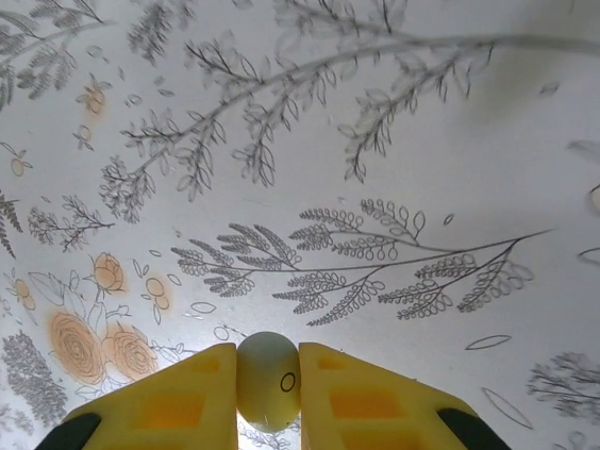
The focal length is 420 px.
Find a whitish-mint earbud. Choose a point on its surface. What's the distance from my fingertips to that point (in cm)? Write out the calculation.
Where the fingertips would meet: at (267, 366), depth ≈ 9.3 cm
Whitish-mint earbud: at (267, 377), depth ≈ 8.4 cm
Forward = object depth − fingertip depth = 8.4 − 9.3 = -0.9 cm
Right of the fingertips ≈ 0.0 cm
Down from the fingertips ≈ -0.1 cm
Distance = √(forward² + right² + down²) = √((-0.9)² + 0.0² + (-0.1)²) = 0.9 cm
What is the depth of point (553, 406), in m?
0.100
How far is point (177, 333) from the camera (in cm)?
16.2
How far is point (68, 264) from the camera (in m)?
0.186
